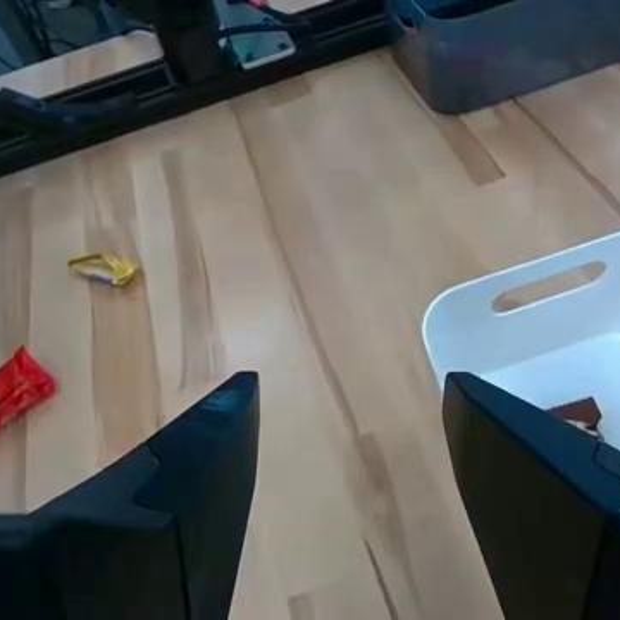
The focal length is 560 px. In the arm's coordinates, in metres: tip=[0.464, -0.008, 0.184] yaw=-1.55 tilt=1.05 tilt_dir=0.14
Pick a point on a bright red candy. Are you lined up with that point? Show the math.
Bright red candy: at (18, 386)
Going straight down, the gripper lands at: (420, 605)
Error right in the picture ≈ -0.228 m
Error up in the picture ≈ 0.125 m
Picture right, in the arm's axes = (cos(yaw), sin(yaw)) = (cos(-1.55), sin(-1.55)) = (0.021, -1.000)
Picture up, in the arm's axes = (-sin(yaw), cos(yaw)) = (1.000, 0.021)
Move = error right × picture right + error up × picture up = -0.228 × (0.021, -1.000) + 0.125 × (1.000, 0.021) = (0.120, 0.231) m
Target = tip + move = (0.464, -0.008) + (0.120, 0.231) = (0.584, 0.223) m
Distance to move = √(0.120² + 0.231²) = 0.260 m
Lined up (within 0.02 m)? 0.260 ≥ 0.02, so no
